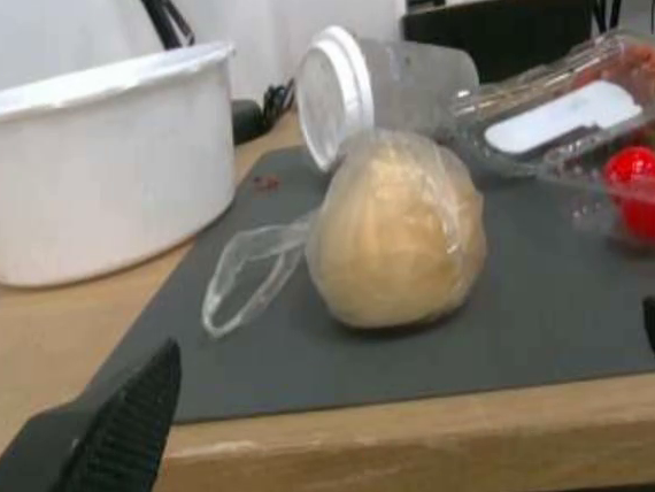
farther-by the spot at x=649, y=60 vs the spot at x=516, y=423 (millimetres): 248
the spot at x=580, y=430 distance to camera (millimetres): 183
the spot at x=364, y=443 camera range (millimetres): 198
